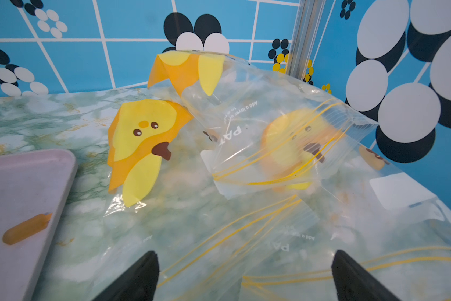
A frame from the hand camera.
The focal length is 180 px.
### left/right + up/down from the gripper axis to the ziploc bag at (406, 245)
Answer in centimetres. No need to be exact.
17cm right, then 7cm down

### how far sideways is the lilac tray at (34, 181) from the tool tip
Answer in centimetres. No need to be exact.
22cm left

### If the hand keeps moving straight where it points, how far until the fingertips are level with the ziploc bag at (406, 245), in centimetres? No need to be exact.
7cm

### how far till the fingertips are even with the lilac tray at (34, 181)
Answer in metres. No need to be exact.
0.10m

